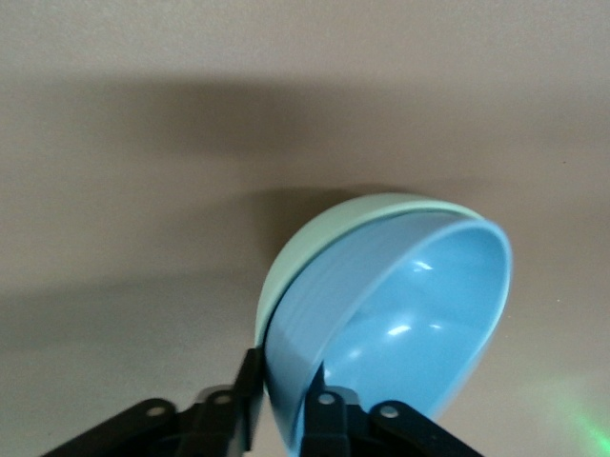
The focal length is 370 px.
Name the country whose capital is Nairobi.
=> Nairobi is the capital of Kenya.
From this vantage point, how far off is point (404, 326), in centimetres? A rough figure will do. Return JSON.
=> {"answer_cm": 21}
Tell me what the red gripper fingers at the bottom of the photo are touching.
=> The gripper fingers are black, not red, and they are holding the rim of a blue bowl.
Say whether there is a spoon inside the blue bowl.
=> No, there's no spoon visible.
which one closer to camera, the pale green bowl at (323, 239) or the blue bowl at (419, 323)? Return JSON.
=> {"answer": "pale green bowl"}
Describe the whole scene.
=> A black two-fingered gripper holds a tilted blue bowl, with a pale green bowl nested around its outside. Behind them is a plain beige-grey surface with soft shadows, and a faint green glow shows near the lower right corner.
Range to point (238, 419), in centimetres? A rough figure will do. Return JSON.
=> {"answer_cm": 11}
